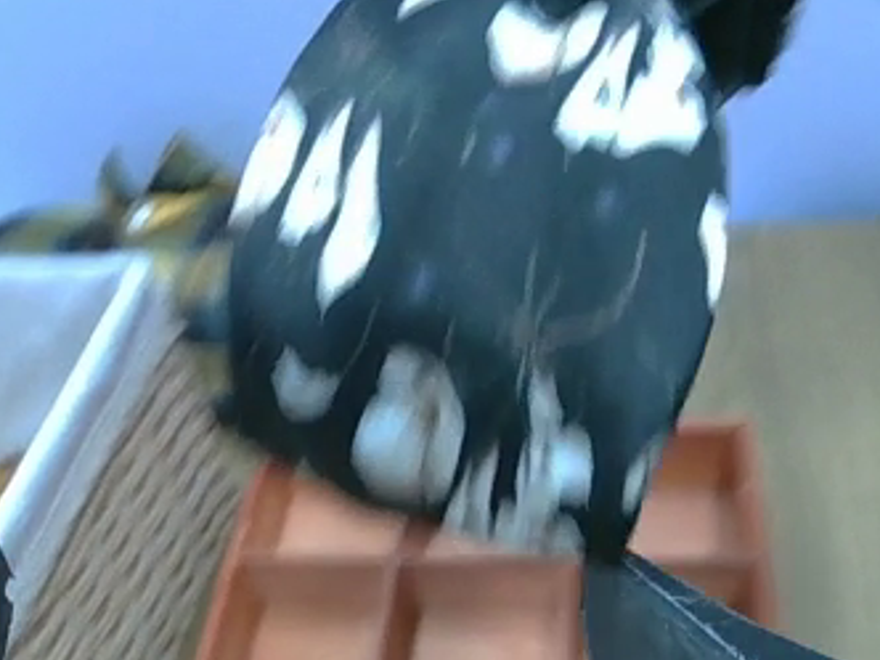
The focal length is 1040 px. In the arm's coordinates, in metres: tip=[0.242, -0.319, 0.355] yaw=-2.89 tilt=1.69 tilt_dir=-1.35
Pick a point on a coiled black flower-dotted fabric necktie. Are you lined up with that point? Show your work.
Coiled black flower-dotted fabric necktie: at (478, 216)
Spot straight below the gripper: below the image
Gap right in the image ~ 0.035 m
Gap up in the image ~ 0.010 m
Image right, in the arm's axes = (cos(yaw), sin(yaw)) = (cos(-2.89), sin(-2.89)) = (-0.969, -0.249)
Image up, in the arm's axes = (-sin(yaw), cos(yaw)) = (0.249, -0.969)
Move = gap right * image right + gap up * image up = 0.035 * (-0.969, -0.249) + 0.010 * (0.249, -0.969) = (-0.031, -0.018) m
Goal = tip + move = (0.242, -0.319) + (-0.031, -0.018) = (0.211, -0.337) m
Distance to move = sqrt((-0.031)**2 + (-0.018)**2) = 0.036 m
Lined up (within 0.02 m)? 0.036 >= 0.02, so no
